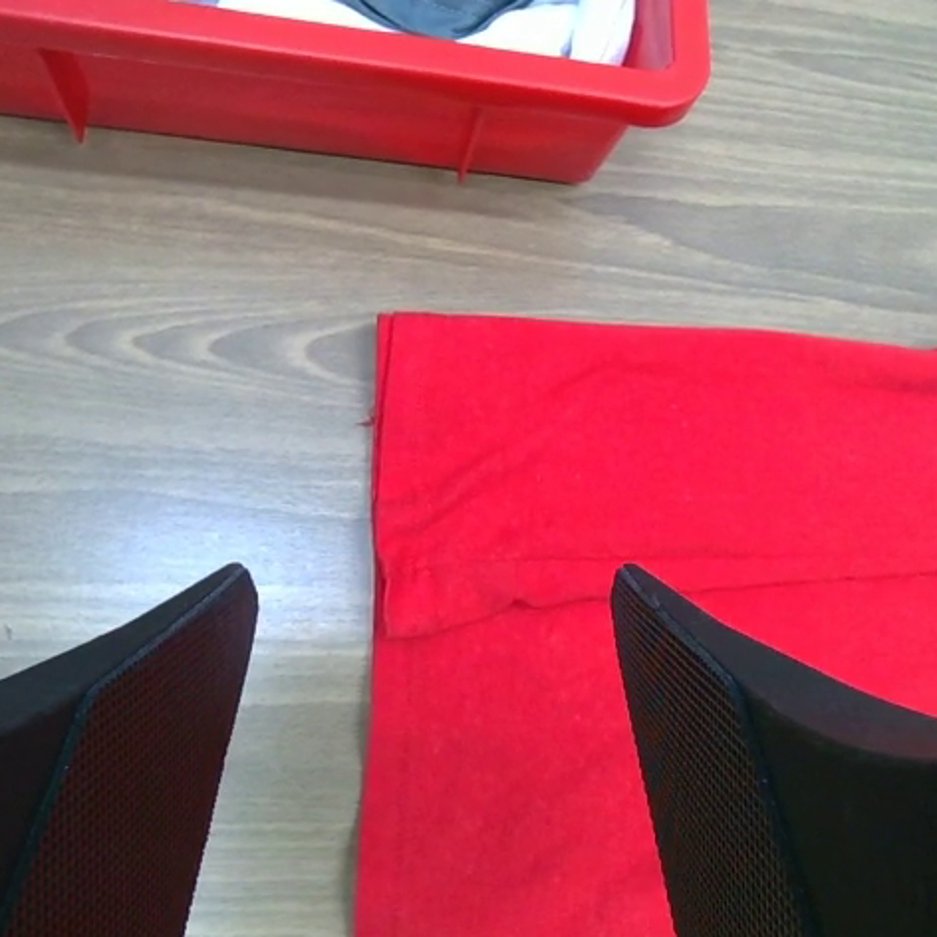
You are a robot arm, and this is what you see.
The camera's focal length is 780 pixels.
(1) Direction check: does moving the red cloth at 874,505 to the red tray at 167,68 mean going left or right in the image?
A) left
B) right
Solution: A) left
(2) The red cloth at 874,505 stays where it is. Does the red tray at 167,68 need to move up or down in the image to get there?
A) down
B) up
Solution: A) down
